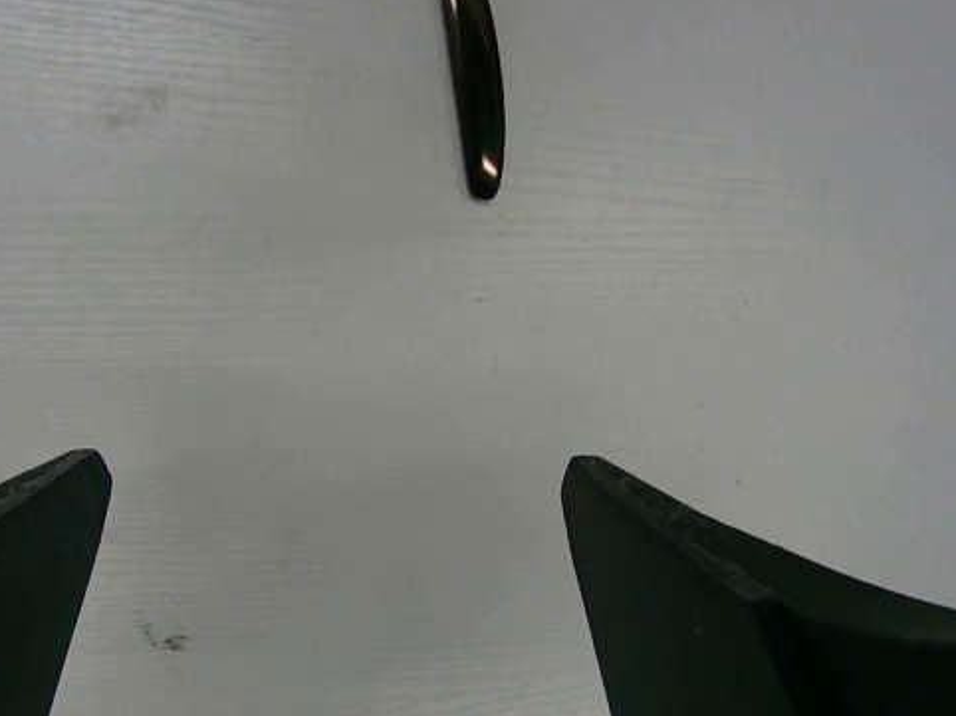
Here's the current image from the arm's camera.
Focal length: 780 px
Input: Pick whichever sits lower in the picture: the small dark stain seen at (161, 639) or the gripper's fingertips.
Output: the small dark stain seen at (161, 639)
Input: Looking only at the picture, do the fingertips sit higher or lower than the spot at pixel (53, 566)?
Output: higher
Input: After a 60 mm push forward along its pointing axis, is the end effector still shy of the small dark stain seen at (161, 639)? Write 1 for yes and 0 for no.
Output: 0
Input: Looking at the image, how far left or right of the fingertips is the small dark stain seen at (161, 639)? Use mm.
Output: left by 69
